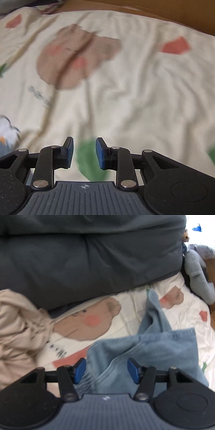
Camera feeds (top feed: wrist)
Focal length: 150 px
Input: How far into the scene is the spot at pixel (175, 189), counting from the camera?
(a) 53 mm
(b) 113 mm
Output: (a)
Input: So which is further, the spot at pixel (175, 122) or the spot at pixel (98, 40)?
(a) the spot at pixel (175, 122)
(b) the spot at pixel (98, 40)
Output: (b)
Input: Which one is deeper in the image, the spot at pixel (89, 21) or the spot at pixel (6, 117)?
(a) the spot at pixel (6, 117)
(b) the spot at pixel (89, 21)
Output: (b)
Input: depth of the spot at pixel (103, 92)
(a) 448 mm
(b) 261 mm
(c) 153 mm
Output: (b)
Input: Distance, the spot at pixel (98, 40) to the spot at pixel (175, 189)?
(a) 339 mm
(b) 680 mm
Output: (a)
